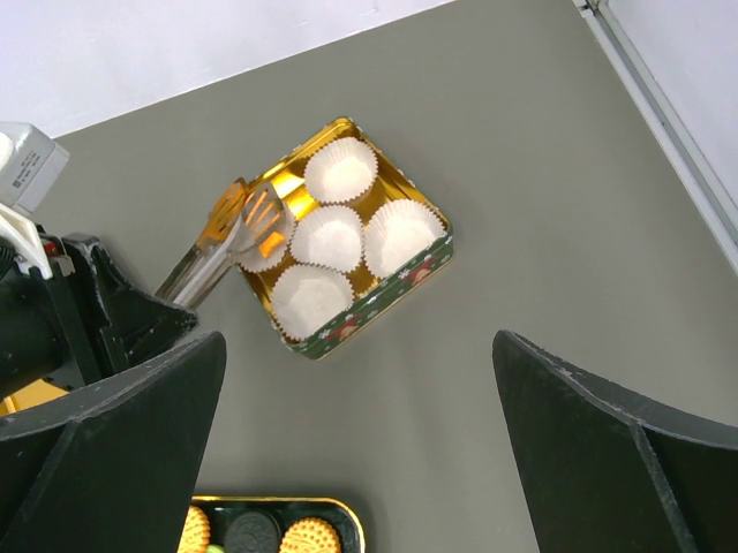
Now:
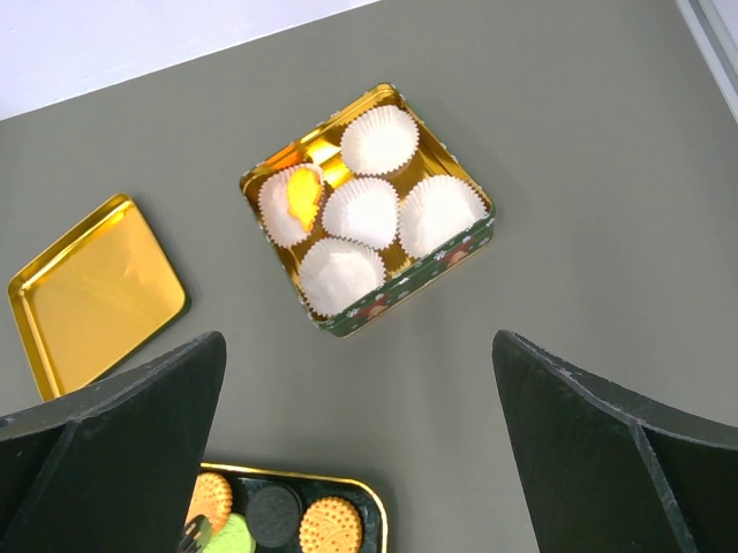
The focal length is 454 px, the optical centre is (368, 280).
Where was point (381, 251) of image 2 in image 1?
[348, 274]
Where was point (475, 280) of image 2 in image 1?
[439, 296]
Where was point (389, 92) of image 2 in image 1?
[347, 125]
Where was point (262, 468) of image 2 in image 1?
[239, 495]
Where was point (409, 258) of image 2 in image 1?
[376, 279]
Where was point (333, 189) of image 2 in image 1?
[300, 218]
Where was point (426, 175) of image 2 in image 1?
[387, 200]
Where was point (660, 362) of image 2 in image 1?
[613, 360]
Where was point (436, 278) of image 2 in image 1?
[402, 296]
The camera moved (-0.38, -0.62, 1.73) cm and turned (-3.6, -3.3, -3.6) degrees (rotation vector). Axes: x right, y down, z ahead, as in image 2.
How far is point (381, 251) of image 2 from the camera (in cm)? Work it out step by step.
In image 1: (348, 274)
Lens distortion: small
With the camera's turn undone = (348, 274) rotated by (3.6, 3.3, 3.6) degrees = (375, 245)
Parallax in x = 375 − 381 = -6 px, too small to triangulate
Depth by eye ≈ 37.4 cm
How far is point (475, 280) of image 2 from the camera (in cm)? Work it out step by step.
In image 1: (439, 296)
Lens distortion: small
With the camera's turn undone = (439, 296) rotated by (3.6, 3.3, 3.6) degrees = (466, 273)
Parallax in x = 466 − 475 = -9 px, too small to triangulate
Depth by eye ≈ 37.6 cm
